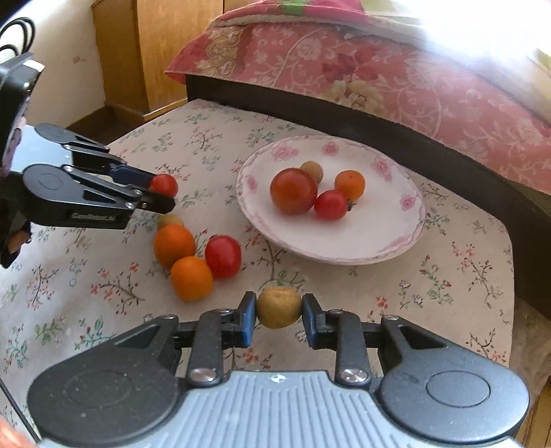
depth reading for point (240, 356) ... 16.6 centimeters.
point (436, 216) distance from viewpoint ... 25.5 centimeters.
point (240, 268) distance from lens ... 21.3 centimeters.
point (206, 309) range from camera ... 18.8 centimeters.
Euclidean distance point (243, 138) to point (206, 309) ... 25.3 centimeters.
